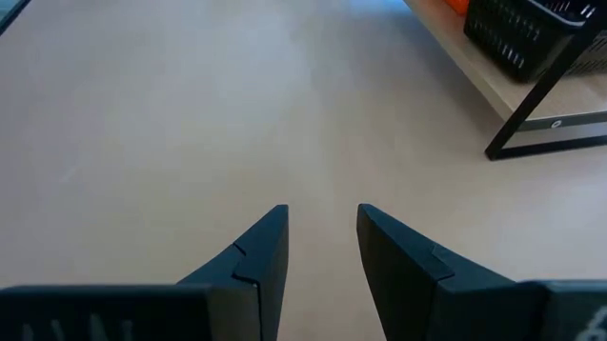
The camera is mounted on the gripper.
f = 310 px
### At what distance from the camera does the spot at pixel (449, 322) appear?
About 0.056 metres.

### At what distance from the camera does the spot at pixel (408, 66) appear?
About 0.345 metres.

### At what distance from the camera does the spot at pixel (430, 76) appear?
About 0.334 metres.

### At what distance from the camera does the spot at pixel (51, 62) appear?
About 0.334 metres.

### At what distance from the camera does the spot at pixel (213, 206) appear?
About 0.226 metres.

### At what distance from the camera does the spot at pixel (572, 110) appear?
About 0.233 metres.

